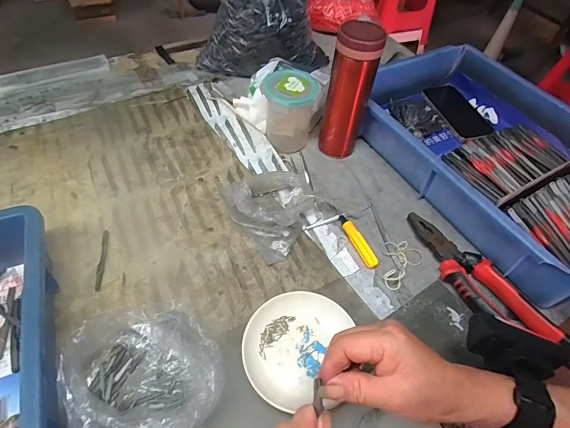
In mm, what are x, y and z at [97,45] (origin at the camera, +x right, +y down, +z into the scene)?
(-1089, -976, 2109)

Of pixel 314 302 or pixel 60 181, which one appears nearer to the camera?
pixel 314 302

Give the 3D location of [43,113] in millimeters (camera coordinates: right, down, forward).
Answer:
(-391, -163, 588)

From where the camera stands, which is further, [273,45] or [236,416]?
[273,45]

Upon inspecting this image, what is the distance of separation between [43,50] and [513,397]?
251.8 cm

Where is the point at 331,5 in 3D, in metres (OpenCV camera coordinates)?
(0.100, -0.450, 0.786)

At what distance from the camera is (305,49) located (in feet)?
2.24

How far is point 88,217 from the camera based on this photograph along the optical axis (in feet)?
1.54

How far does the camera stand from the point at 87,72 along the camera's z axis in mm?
655

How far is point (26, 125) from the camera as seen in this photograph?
1.864ft

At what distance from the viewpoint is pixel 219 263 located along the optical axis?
44.4cm

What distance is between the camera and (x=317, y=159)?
22.75 inches

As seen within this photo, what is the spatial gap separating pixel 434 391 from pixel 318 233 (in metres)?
0.26

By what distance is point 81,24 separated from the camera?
2.03 m

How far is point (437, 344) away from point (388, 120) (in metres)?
0.31

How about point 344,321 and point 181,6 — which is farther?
point 181,6

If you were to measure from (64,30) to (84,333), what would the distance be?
2.42 metres

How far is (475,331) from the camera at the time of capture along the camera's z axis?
1.031 feet

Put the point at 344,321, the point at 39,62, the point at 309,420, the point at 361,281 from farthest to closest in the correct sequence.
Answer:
the point at 39,62
the point at 361,281
the point at 344,321
the point at 309,420

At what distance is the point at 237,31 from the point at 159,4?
1879mm

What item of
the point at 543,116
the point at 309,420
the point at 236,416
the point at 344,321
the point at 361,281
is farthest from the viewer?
the point at 543,116

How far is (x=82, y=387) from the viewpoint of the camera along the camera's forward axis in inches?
11.79

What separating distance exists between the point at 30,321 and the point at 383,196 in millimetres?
441
